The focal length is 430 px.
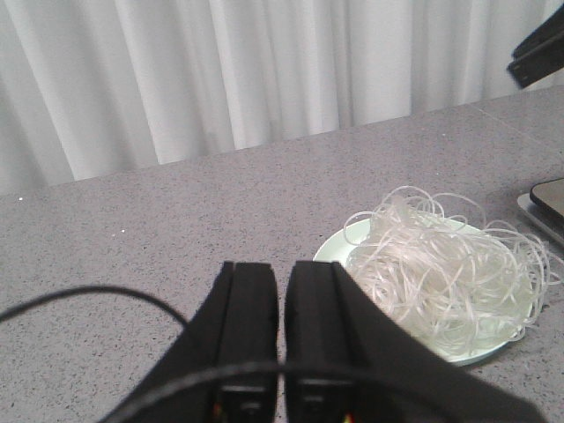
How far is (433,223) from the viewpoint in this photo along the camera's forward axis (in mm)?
355

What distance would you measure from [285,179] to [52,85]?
0.36 meters

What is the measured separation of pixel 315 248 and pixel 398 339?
0.39 metres

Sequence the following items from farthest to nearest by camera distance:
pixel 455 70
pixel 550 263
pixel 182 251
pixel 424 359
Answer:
pixel 455 70
pixel 182 251
pixel 550 263
pixel 424 359

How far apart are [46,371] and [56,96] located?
416 millimetres

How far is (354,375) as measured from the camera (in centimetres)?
7.2

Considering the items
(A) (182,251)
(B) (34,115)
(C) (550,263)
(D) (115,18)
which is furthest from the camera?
(B) (34,115)

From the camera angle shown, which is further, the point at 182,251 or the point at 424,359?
the point at 182,251

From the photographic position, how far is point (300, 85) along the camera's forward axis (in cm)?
69.5

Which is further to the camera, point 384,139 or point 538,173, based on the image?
point 384,139

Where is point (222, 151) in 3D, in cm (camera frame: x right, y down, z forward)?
(-10.3, -7.0, 73.7)

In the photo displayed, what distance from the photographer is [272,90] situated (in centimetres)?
71.0

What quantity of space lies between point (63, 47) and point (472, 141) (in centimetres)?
59.9

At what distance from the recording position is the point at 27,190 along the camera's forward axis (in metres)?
0.69

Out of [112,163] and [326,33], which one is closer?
[326,33]

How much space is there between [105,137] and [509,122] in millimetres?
628

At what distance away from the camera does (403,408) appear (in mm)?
62

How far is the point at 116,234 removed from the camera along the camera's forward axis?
0.55 metres

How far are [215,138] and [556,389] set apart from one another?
0.58m

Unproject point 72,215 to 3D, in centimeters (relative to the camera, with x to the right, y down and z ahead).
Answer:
(-29.1, 3.3, 60.3)

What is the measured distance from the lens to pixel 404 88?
0.71 meters

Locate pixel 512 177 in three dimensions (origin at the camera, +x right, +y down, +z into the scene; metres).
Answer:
(0.279, -0.018, 0.529)

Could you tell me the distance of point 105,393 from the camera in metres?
0.35
